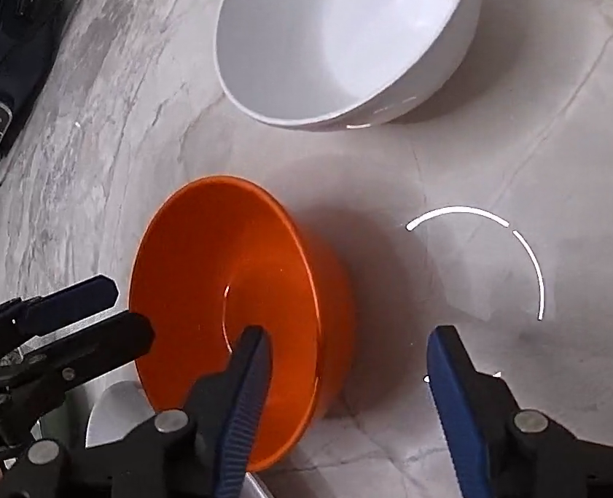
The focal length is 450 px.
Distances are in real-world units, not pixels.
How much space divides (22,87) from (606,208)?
0.600 metres

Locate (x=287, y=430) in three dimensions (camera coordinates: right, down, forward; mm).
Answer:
(-8, 66, 154)

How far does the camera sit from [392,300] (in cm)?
17.2

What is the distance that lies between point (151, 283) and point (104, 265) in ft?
0.482

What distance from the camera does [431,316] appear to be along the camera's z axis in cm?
16.2

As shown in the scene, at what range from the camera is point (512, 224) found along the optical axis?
14.5 cm

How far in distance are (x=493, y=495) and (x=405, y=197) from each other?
123 mm

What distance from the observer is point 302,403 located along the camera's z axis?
0.170 meters

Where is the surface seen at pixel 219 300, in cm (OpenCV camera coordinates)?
(-4.2, 2.5, 21.1)

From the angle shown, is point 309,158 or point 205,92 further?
point 205,92

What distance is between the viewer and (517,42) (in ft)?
0.470

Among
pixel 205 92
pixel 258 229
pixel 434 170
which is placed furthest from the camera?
pixel 205 92

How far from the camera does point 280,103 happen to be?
160 mm

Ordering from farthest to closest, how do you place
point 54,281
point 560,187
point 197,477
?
point 54,281 > point 560,187 > point 197,477

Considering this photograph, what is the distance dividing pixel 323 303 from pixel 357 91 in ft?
0.323

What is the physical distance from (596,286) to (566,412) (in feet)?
0.147

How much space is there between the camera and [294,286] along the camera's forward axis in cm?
18.8

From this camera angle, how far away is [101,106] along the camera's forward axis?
0.347 m

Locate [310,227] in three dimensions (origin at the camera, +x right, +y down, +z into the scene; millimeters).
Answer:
(2, -10, 198)

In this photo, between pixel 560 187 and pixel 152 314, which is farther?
pixel 152 314

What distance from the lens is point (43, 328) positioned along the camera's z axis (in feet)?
0.693

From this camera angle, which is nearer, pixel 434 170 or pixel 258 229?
pixel 434 170

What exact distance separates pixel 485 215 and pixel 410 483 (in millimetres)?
111
